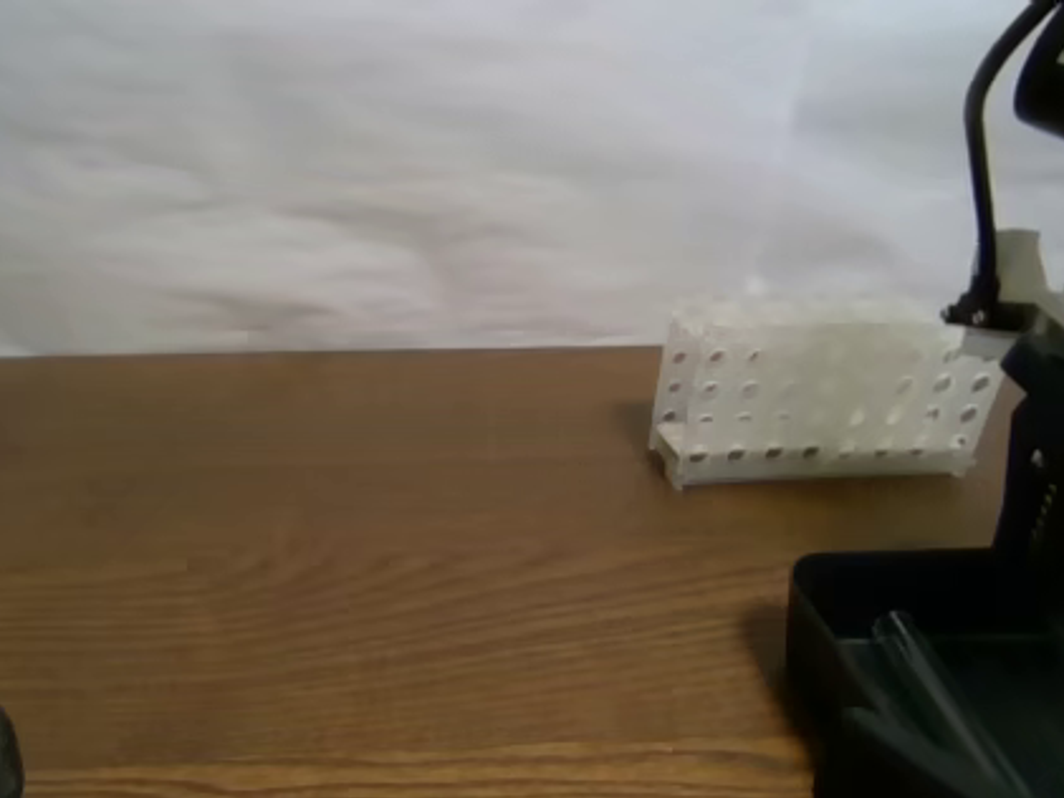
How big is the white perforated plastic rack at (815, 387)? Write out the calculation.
Real size ≈ 18.8 cm
Edge pixels: (658, 393), (994, 393)
Apparent size = 994 - 658 = 336 px
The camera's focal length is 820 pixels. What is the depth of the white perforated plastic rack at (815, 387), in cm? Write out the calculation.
Distance = focal length · real size / apparent size = 820 · 18.8 / 336 = 45.9 cm
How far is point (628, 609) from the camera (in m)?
0.378
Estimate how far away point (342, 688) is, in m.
0.337
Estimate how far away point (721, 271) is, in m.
0.614
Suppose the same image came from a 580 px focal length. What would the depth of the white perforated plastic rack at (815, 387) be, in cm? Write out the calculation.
Distance = focal length · real size / apparent size = 580 · 18.8 / 336 = 32.5 cm
